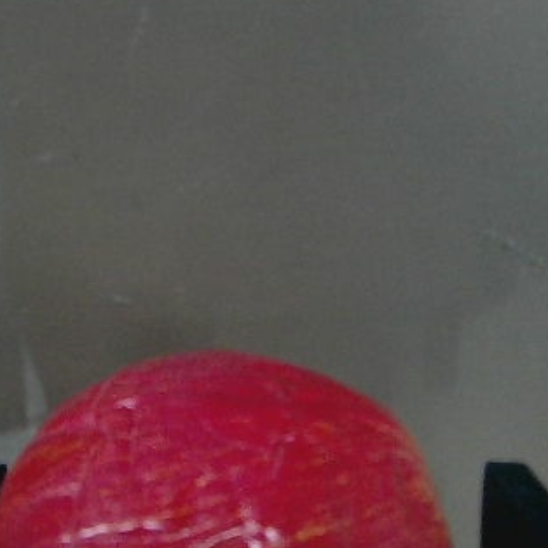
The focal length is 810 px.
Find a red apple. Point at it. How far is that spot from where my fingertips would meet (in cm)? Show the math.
Where the fingertips would meet: at (250, 478), depth ≈ 16.0 cm
Red apple: at (212, 477), depth ≈ 12.8 cm
Ahead = object depth - fingertip depth = 12.8 - 16.0 = -3.2 cm
Right of the fingertips ≈ -0.8 cm
Down from the fingertips ≈ -1.2 cm
Distance = √(ahead² + right² + down²) = √((-3.2)² + (-0.8)² + (-1.2)²) = 3.5 cm
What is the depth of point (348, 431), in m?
0.140
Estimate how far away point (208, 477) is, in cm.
12.8
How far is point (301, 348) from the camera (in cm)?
16.7
